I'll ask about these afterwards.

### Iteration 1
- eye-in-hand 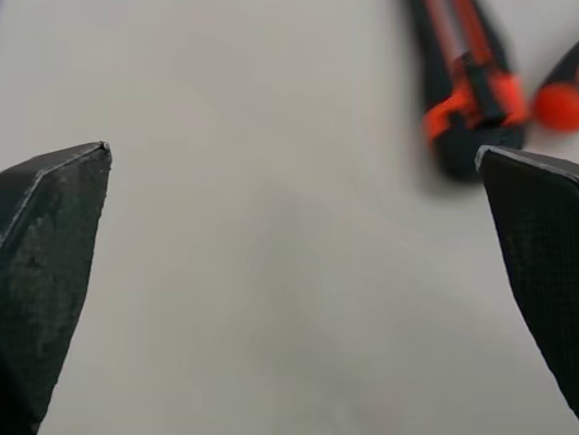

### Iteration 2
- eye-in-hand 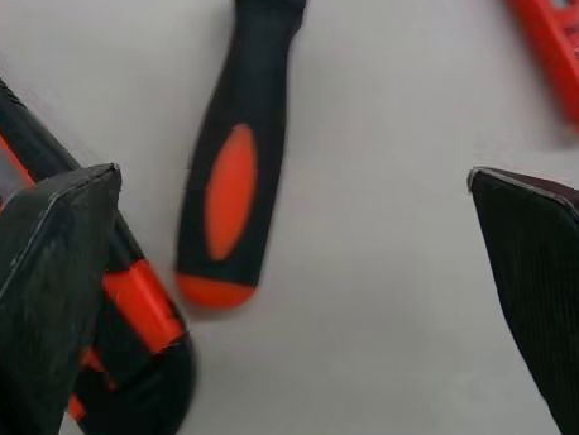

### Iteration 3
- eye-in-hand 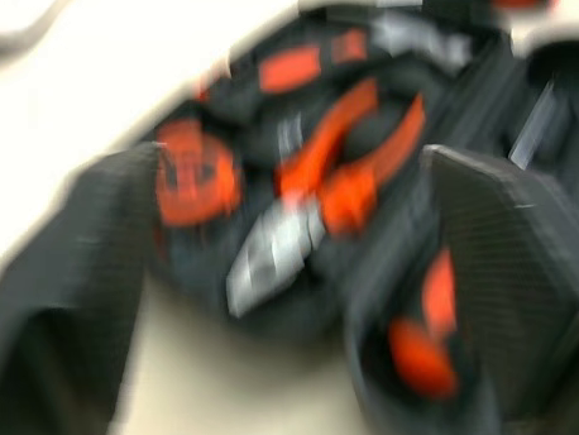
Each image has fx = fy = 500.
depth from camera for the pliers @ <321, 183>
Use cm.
21.8 centimeters

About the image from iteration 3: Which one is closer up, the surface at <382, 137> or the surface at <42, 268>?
the surface at <42, 268>

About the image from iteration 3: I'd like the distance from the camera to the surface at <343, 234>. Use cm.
19.5 centimeters

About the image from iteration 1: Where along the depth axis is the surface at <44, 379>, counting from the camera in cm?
6.9 centimeters

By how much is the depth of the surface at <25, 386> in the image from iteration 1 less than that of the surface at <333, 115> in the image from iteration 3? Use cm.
18.4 centimeters

